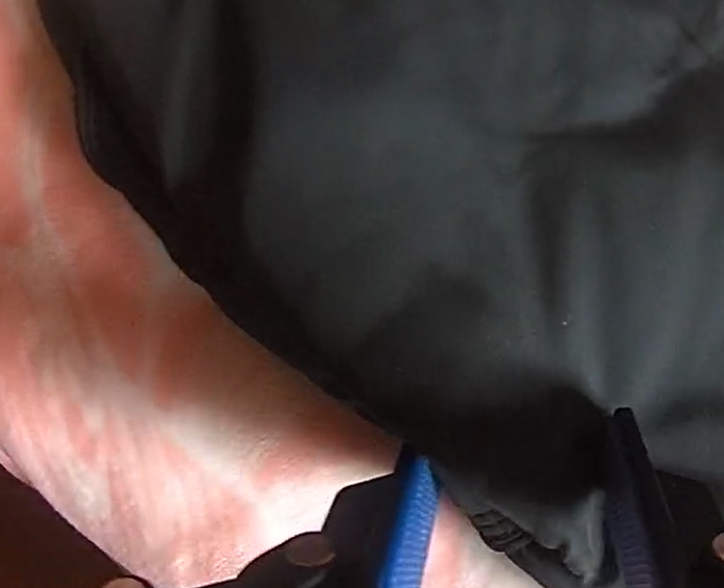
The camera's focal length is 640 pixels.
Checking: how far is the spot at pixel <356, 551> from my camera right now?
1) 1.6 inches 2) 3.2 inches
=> 2
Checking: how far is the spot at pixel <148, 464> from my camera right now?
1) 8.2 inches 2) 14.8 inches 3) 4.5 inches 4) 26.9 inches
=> 3
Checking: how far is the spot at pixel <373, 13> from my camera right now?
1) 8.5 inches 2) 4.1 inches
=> 2
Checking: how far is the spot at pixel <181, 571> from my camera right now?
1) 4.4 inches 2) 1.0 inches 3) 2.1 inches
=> 1
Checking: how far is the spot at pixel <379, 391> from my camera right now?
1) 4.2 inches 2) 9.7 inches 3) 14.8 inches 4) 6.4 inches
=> 1
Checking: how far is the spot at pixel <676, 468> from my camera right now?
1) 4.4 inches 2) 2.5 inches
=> 1
